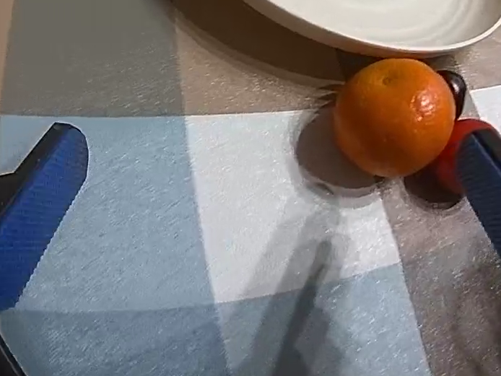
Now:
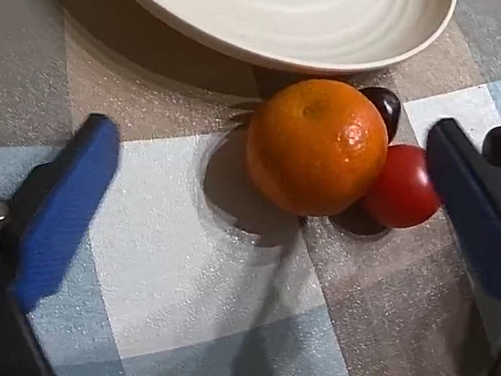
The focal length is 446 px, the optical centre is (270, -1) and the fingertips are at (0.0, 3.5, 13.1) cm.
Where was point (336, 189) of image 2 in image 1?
[411, 146]
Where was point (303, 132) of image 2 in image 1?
[382, 96]
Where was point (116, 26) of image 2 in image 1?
[219, 20]
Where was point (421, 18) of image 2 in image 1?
[483, 12]
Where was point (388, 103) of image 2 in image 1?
[455, 82]
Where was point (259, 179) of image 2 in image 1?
[344, 143]
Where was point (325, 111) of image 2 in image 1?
[401, 79]
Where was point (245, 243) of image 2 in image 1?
[331, 203]
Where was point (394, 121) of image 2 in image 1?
[461, 99]
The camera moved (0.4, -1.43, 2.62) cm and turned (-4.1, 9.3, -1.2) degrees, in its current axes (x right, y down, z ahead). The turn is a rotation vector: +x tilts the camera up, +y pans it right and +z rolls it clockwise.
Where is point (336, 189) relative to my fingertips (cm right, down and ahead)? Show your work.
Match in image 1: (411, 146)
Lens distortion: significant, but it mostly cancels in the depth
Without the rotation = (411, 146) rotated by (4.1, -9.3, 1.2) degrees = (330, 109)
Disparity in y = 109 - 189 = -80 px
Pixels from centre = 109 - (-1) = 110 px
Depth = (focal length · move down - pixels from centre · move ahead) / disparity = (446 · (-1.43) - 110 · 2.62) / (-80) = (-637.78 - 288.2) / (-80) = -925.98 / (-80) = 11.6 cm
Right of the camera ≈ 1.8 cm
Down from the camera ≈ 5.3 cm
Offset = (right, down, depth) - fingertips = (1.8, 5.3, 11.6) - (0.0, 3.5, 13.1) = (1.8, 1.8, -1.5) cm
Would the fingertips close on that exact spot? maybe
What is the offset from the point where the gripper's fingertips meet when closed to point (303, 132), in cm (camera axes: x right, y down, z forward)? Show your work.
Match in image 1: (382, 96)
Lens distortion: small
Without the rotation = (382, 96) rotated by (4.1, -9.3, 1.2) degrees = (305, 62)
Disparity in y = 62 - 132 = -70 px
Pixels from centre = 62 - (-1) = 63 px
Depth = (focal length · move down - pixels from centre · move ahead) / disparity = (446 · (-1.43) - 63 · 2.62) / (-70) = (-637.78 - 165.06) / (-70) = -802.84 / (-70) = 11.5 cm
Right of the camera ≈ 0.9 cm
Down from the camera ≈ 3.6 cm
Offset = (right, down, depth) - fingertips = (0.9, 3.6, 11.5) - (0.0, 3.5, 13.1) = (0.9, 0.1, -1.6) cm
Would the fingertips close on that exact spot? yes
